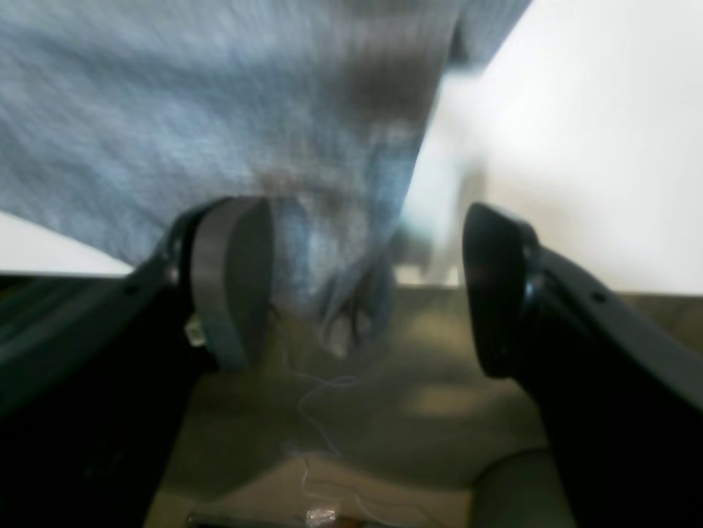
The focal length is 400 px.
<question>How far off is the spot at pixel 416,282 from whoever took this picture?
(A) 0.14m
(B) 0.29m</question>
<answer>A</answer>
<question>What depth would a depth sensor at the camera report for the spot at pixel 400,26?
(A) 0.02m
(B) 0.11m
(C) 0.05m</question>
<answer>B</answer>
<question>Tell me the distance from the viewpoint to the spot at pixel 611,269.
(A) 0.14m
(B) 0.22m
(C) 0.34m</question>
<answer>A</answer>
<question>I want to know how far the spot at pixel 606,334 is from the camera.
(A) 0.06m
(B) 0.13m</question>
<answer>A</answer>
